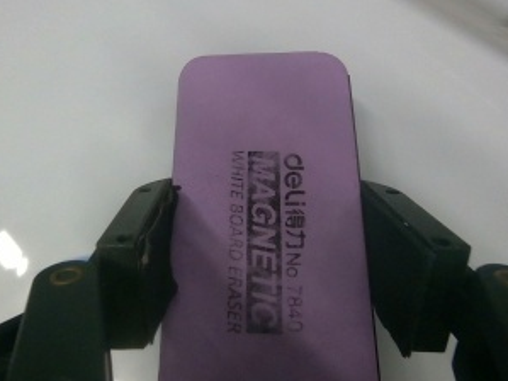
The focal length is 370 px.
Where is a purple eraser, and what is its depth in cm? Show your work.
Pixel: (269, 322)
Opposite edges: (175, 223), (361, 223)
Apparent size = 361 − 175 = 186 px
Actual size ≈ 4.2 cm
Depth = focal length × actual size ÷ apparent size = 370 × 4.2 ÷ 186 = 8.4 cm
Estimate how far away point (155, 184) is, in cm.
9.1
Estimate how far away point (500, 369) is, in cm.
5.1
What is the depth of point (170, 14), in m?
0.154
